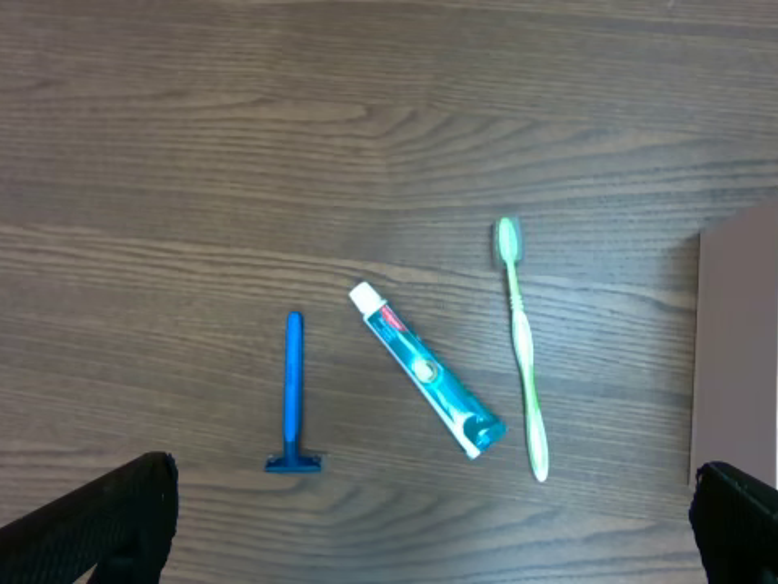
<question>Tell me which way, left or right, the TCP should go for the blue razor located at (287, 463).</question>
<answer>left</answer>
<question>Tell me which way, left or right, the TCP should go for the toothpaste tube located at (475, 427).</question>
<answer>right</answer>
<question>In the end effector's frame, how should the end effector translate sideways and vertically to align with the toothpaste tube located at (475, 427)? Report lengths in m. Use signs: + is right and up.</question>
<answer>(0.026, -0.174)</answer>
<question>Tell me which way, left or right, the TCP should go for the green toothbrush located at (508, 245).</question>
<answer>right</answer>
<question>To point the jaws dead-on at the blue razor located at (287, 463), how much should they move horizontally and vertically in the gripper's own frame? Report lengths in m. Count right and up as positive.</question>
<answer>(-0.106, -0.197)</answer>
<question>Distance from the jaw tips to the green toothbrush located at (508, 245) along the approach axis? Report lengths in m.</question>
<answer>0.280</answer>
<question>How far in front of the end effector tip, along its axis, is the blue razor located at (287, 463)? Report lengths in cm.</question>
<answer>20.7</answer>
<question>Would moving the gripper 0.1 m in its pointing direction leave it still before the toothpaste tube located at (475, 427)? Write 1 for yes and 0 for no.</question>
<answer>1</answer>
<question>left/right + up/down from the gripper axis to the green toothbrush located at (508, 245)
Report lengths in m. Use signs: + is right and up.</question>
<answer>(0.049, -0.062)</answer>
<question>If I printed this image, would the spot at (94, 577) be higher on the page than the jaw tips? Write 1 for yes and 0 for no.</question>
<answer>0</answer>
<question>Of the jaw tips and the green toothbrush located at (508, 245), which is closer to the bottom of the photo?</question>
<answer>the jaw tips</answer>
